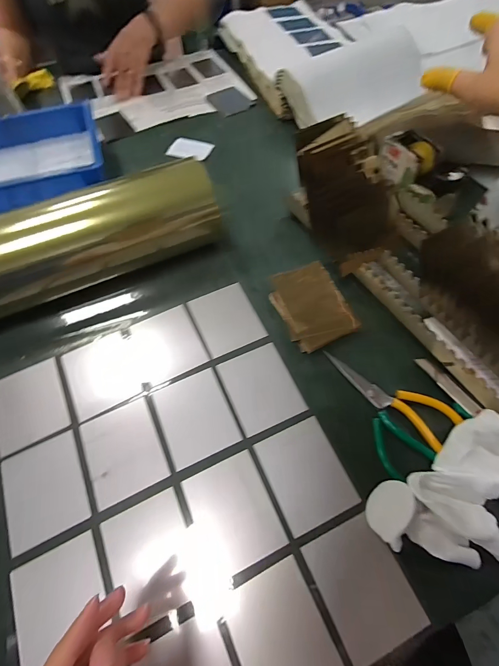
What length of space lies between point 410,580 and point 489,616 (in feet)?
2.884

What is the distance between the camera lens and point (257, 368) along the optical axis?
0.413 metres

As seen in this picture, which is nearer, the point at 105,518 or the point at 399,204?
the point at 105,518

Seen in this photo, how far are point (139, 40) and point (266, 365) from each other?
80.1cm

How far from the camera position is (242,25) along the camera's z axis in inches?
30.50

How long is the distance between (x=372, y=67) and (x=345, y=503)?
0.743 m

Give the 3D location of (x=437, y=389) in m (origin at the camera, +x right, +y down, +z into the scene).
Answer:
(0.228, 0.068, 0.389)

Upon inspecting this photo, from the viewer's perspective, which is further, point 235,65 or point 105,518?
point 235,65

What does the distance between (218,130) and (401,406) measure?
0.629 meters

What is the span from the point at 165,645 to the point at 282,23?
1152 mm

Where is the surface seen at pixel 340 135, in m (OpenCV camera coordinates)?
(0.137, -0.296, 0.480)

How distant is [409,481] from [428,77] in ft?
1.356

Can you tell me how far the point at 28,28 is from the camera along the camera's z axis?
2.641 ft

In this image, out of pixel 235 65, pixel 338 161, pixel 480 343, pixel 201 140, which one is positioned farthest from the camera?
pixel 235 65

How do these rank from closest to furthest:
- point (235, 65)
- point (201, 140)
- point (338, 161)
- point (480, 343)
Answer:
point (480, 343), point (338, 161), point (201, 140), point (235, 65)

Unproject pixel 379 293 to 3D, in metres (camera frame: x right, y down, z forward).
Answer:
(0.173, -0.052, 0.428)

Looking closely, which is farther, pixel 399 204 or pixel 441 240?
pixel 399 204

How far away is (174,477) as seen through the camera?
354 millimetres

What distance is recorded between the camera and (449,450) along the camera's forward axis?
347 millimetres

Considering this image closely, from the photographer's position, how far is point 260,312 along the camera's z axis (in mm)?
449

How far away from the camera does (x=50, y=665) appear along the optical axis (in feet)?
0.625

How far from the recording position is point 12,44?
78.5cm

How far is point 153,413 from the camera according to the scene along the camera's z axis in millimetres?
385
